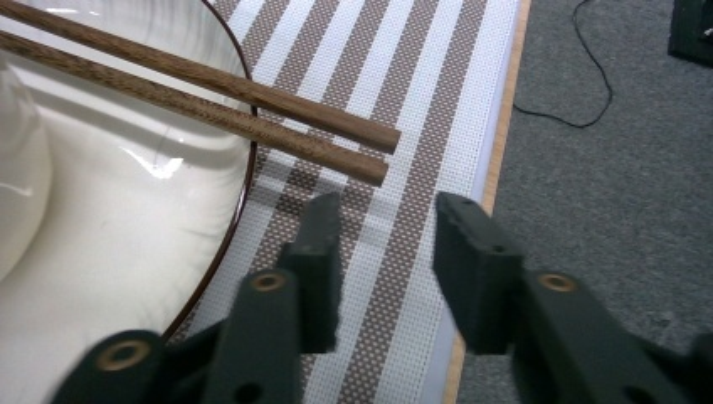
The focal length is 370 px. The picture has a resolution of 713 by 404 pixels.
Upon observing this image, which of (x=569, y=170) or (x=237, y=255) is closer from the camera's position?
(x=237, y=255)

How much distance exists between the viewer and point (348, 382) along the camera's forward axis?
0.123 m

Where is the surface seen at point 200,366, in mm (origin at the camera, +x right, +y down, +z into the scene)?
(-27, 29, 64)

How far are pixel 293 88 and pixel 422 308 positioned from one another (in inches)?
4.18

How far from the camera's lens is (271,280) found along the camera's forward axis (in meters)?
0.069

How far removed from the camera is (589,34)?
3.272 feet

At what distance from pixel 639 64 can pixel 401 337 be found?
1196 mm

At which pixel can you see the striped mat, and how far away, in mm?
[404, 209], 144 mm

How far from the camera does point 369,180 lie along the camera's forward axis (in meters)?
0.107

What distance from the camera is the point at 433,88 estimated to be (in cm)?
16.3

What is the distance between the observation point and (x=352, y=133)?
4.33 inches

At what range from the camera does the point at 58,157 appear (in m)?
0.137

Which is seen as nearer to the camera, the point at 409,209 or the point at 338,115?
the point at 338,115

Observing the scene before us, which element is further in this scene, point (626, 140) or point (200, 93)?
point (626, 140)

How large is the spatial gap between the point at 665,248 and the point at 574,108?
0.381 metres

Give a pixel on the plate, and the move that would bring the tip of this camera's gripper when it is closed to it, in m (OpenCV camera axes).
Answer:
(126,278), offset (-0.086, 0.020, 0.011)

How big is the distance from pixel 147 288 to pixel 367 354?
78 millimetres

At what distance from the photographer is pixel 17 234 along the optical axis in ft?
0.392

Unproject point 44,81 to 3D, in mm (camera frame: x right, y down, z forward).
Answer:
(-126, -49, 147)
